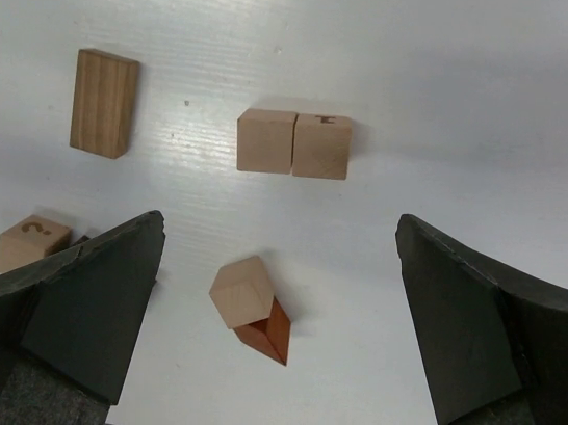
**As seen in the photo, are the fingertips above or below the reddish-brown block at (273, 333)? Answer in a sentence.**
In the photo, the fingertips are above the reddish-brown block at (273, 333).

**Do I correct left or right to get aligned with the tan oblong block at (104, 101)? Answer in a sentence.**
The answer is left.

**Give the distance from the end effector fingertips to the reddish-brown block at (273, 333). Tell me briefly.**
Around 135 mm, I'd say.

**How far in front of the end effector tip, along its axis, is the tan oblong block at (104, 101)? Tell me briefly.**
About 100 mm along the axis.

